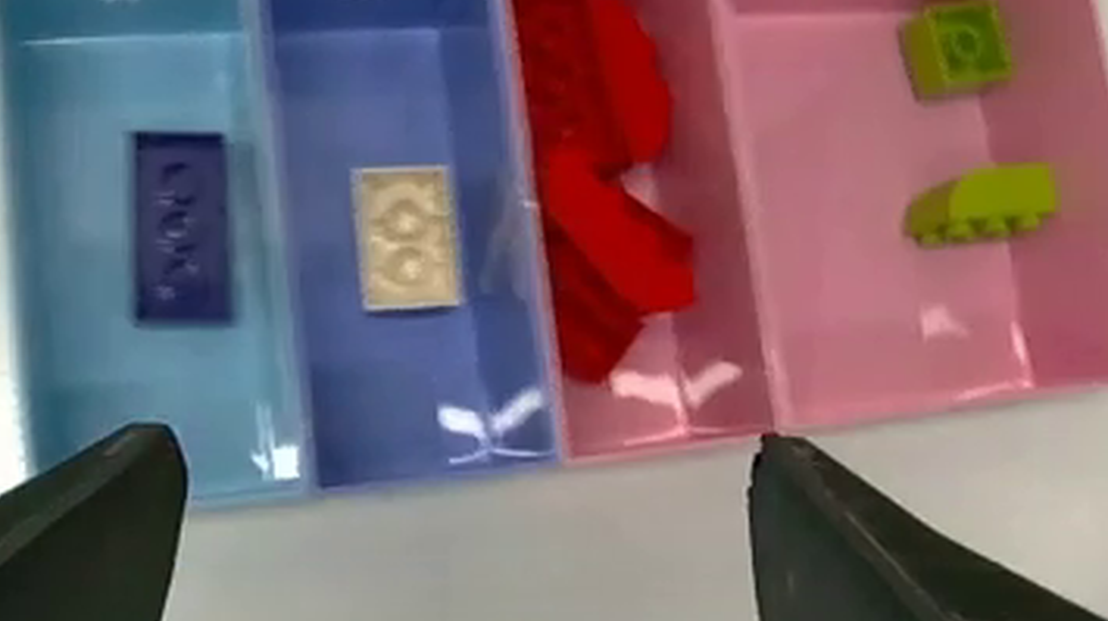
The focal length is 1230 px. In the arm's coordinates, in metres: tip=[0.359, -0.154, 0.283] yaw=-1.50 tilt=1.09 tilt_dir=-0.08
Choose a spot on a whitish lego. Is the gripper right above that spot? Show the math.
Whitish lego: at (407, 238)
Spot straight below the gripper: (258, 514)
Gap right in the image ≈ 0.044 m
Gap up in the image ≈ 0.093 m
Image right, in the arm's axes = (cos(yaw), sin(yaw)) = (cos(-1.50), sin(-1.50)) = (0.071, -0.997)
Image up, in the arm's axes = (-sin(yaw), cos(yaw)) = (0.997, 0.071)
Move = gap right × image right + gap up × image up = 0.044 × (0.071, -0.997) + 0.093 × (0.997, 0.071) = (0.096, -0.037) m
Goal = tip + move = (0.359, -0.154) + (0.096, -0.037) = (0.455, -0.191) m
Distance to move = √(0.096² + (-0.037)²) = 0.103 m
Lined up (within 0.02 m)? 0.103 ≥ 0.02, so no
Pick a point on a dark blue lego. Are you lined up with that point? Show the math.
Dark blue lego: at (176, 229)
Spot straight below the gripper: (258, 514)
Gap right in the image ≈ -0.032 m
Gap up in the image ≈ 0.090 m
Image right, in the arm's axes = (cos(yaw), sin(yaw)) = (cos(-1.50), sin(-1.50)) = (0.071, -0.997)
Image up, in the arm's axes = (-sin(yaw), cos(yaw)) = (0.997, 0.071)
Move = gap right × image right + gap up × image up = -0.032 × (0.071, -0.997) + 0.090 × (0.997, 0.071) = (0.087, 0.038) m
Goal = tip + move = (0.359, -0.154) + (0.087, 0.038) = (0.446, -0.116) m
Distance to move = √(0.087² + 0.038²) = 0.095 m
Lined up (within 0.02 m)? 0.095 ≥ 0.02, so no
